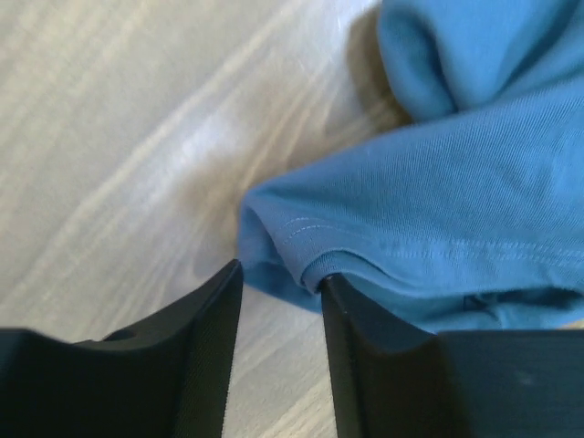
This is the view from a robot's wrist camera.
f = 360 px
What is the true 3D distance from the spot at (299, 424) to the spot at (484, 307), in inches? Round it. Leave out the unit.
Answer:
5
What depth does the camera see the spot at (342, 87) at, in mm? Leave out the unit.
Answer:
159
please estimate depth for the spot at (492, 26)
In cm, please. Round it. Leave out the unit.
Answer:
12
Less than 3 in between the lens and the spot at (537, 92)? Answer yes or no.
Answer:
No
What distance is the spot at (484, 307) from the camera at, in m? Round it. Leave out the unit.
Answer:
0.17
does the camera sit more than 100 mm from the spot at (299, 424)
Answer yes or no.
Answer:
Yes
